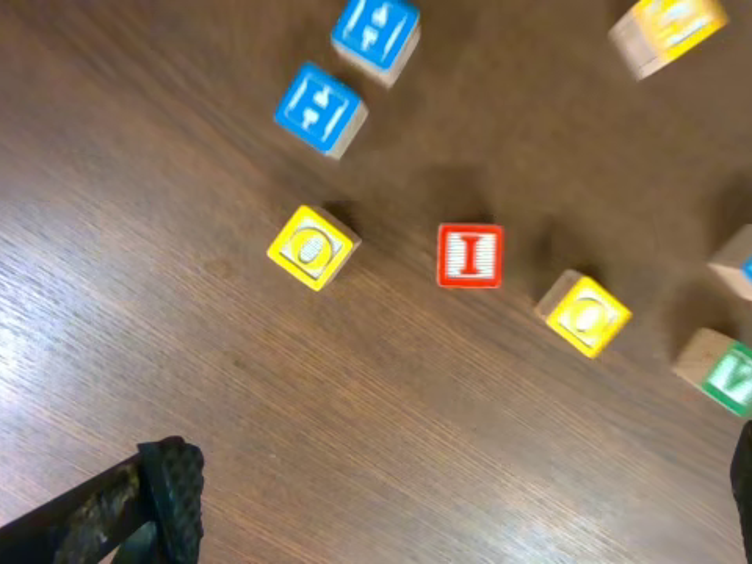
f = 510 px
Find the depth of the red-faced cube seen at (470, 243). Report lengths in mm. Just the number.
242
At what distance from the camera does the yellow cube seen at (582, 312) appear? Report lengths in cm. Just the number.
25.1
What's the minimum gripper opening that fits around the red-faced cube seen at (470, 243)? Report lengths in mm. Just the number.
30
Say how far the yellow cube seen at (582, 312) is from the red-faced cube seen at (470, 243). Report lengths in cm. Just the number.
6.5
